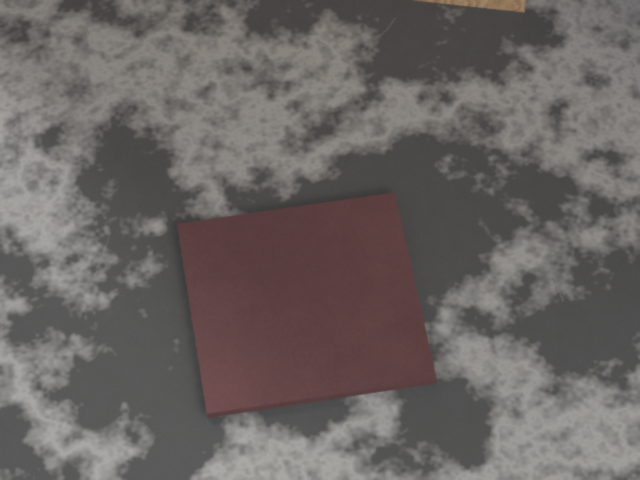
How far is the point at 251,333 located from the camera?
0.722 metres

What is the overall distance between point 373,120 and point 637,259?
4.16 inches

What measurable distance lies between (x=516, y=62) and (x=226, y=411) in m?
0.175

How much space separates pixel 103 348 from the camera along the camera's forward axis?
723mm

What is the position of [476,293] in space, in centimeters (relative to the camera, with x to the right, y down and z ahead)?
(5.2, 1.8, 73.3)

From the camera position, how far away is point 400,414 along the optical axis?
0.708 metres

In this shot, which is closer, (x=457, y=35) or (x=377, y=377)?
(x=377, y=377)

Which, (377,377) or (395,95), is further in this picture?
(395,95)

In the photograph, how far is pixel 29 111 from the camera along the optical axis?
779 millimetres

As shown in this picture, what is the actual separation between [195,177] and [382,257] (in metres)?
0.073

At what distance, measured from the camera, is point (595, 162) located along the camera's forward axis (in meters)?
0.763

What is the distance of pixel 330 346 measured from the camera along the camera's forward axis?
719 mm

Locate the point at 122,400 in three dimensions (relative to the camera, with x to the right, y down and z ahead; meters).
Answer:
(-0.064, 0.052, 0.712)

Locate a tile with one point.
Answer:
[304,305]

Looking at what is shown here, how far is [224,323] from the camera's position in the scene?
0.725 meters

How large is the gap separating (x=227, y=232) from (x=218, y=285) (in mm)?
21

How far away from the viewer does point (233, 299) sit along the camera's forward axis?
0.730m

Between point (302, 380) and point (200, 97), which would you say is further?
point (200, 97)
